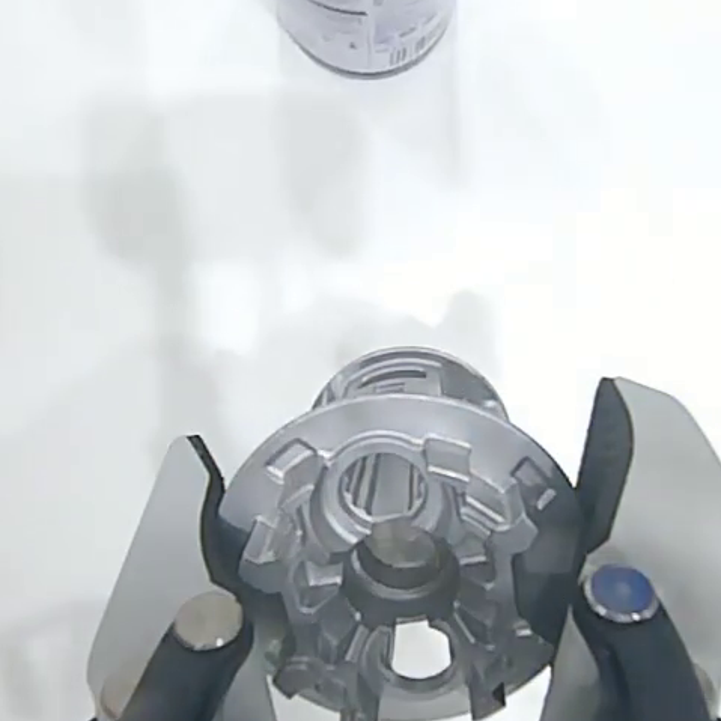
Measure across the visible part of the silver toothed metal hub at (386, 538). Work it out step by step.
Physical span: about 5.4 cm
Opposite edges: (284, 427), (521, 685)
Apparent span = sqrt((521 - 284)^2 + (685 - 427)^2) = 350 px
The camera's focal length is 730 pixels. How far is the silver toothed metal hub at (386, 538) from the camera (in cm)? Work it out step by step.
Depth = focal length * physical span / apparent span = 730 * 5.4 / 350 = 11.3 cm
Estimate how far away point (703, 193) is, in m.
0.194
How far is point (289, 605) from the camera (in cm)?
10.7
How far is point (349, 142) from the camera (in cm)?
18.7
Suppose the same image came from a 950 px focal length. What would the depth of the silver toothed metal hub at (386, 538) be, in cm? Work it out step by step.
Depth = focal length * physical span / apparent span = 950 * 5.4 / 350 = 14.7 cm
